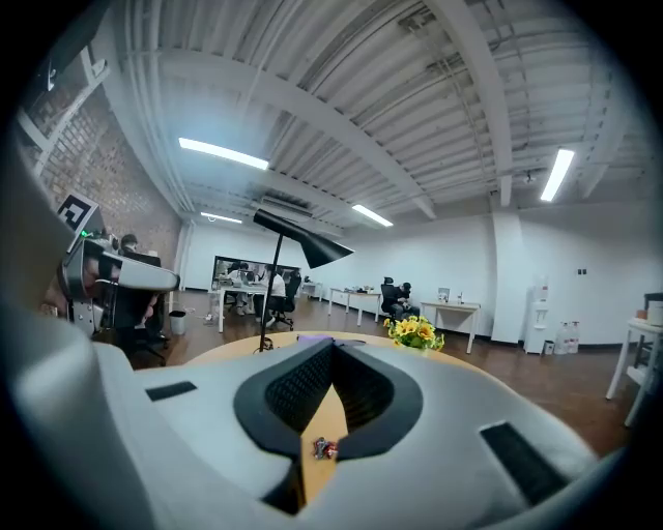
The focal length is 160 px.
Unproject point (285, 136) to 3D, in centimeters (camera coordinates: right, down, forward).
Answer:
(-66.8, -178.9, 181.1)

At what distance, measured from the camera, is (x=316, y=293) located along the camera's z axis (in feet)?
20.741

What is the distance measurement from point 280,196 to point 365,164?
2.267 meters

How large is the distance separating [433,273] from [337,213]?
3048 mm

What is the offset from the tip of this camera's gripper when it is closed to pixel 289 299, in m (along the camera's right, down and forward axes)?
(-0.788, 0.635, 2.683)

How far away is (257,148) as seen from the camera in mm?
2034

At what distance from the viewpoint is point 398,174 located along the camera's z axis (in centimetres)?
218.7

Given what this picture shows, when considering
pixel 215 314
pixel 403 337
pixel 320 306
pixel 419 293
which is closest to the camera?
pixel 403 337

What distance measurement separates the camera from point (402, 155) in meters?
1.966

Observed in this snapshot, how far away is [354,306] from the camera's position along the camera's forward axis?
4.906 metres

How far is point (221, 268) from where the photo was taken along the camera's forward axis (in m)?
5.040

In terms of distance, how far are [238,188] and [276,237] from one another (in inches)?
112.19

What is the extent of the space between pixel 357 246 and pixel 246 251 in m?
4.119

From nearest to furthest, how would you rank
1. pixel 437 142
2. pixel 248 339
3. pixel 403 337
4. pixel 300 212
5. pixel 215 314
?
1. pixel 403 337
2. pixel 248 339
3. pixel 437 142
4. pixel 215 314
5. pixel 300 212

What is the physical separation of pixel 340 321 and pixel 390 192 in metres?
3.097

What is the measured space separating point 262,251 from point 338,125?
5265 mm

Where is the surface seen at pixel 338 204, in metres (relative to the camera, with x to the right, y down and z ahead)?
(0.132, -1.375, 3.573)

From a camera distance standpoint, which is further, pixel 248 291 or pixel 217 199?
pixel 217 199

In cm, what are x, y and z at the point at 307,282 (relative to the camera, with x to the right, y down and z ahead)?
(-107.1, 82.6, 648.9)

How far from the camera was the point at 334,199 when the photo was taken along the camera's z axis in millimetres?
3483

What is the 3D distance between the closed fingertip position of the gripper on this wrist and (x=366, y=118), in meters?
2.264

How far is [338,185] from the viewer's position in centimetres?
304.1

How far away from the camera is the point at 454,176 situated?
209.3 centimetres

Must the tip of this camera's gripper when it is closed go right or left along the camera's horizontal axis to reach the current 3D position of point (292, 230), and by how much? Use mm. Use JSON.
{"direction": "left", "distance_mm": 104}

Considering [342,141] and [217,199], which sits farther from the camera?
[217,199]

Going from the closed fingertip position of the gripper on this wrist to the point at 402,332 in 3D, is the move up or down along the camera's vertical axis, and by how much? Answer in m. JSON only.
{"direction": "down", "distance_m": 0.194}

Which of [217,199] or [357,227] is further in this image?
[357,227]
